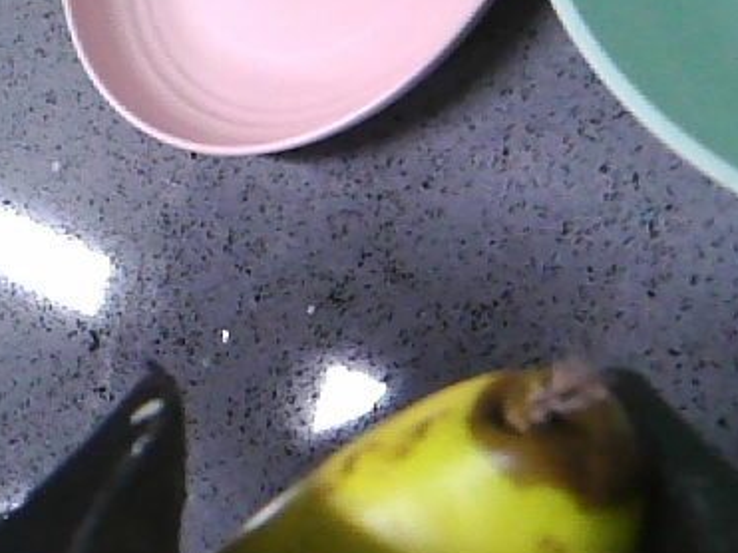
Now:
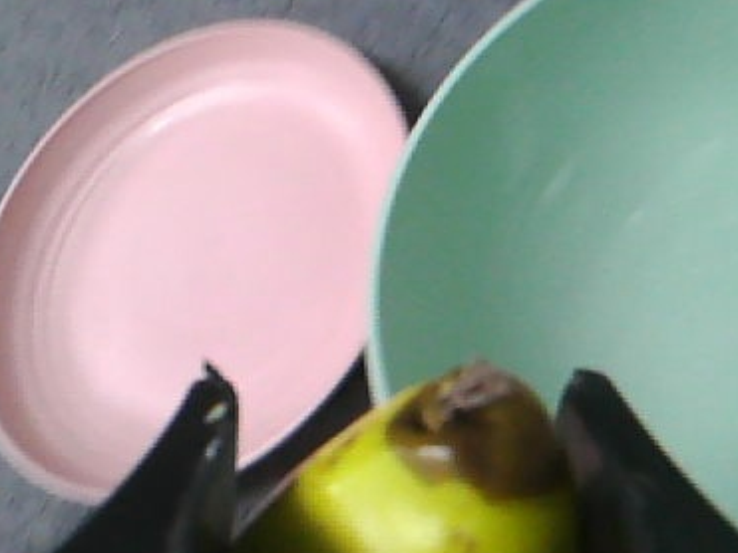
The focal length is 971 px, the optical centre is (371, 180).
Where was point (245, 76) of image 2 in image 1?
out of view
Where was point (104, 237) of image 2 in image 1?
out of view
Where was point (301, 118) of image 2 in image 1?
out of view
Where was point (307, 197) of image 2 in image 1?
out of view
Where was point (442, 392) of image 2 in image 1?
on the gripper
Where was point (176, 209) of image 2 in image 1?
out of view
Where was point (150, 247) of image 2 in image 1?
out of view
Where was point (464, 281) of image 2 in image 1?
out of view
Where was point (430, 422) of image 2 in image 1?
on the gripper
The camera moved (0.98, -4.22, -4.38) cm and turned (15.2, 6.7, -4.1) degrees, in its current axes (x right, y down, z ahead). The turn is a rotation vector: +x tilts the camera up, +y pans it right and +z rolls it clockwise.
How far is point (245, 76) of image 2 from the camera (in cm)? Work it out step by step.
Same point in image 1: out of view, so can't triangulate
Depth by eye ≈ 44.1 cm
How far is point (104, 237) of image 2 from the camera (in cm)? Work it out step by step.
Same point in image 1: out of view, so can't triangulate
Depth by eye ≈ 43.4 cm
